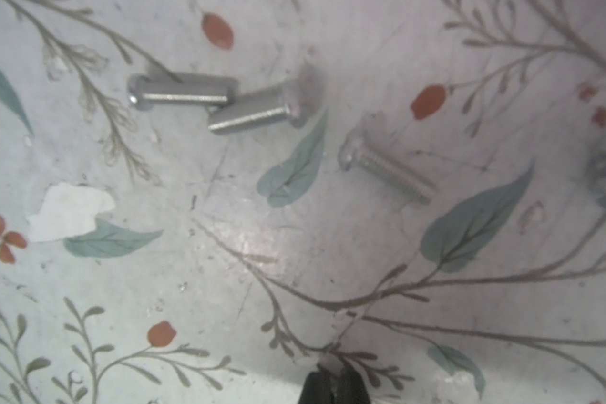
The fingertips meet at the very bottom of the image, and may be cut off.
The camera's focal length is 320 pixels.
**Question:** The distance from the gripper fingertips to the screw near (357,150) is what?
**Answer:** 6.7cm

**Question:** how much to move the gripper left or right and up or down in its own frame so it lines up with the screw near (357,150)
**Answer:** right by 0.5cm, up by 6.6cm

